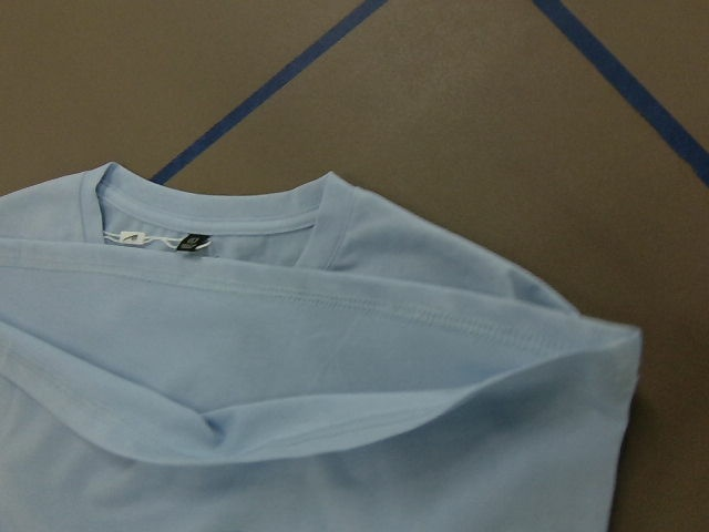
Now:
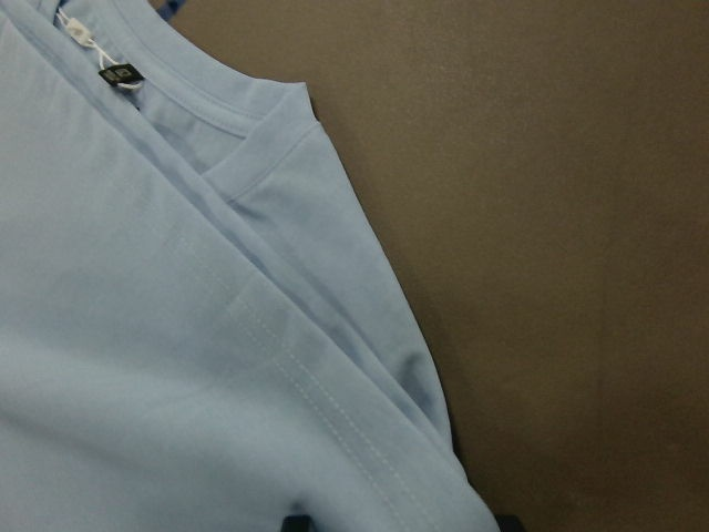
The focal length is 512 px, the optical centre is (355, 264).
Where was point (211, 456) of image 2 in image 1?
out of view
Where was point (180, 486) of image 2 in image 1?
out of view
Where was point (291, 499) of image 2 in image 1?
out of view
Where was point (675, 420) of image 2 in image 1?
out of view
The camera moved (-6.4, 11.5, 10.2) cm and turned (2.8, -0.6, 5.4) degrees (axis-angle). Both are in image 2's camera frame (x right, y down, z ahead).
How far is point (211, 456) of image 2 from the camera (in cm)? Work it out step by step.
Match in image 1: out of view, so can't triangulate
Estimated depth ≈ 17.5 cm
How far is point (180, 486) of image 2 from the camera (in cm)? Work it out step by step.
Match in image 1: out of view, so can't triangulate
Estimated depth ≈ 18.0 cm
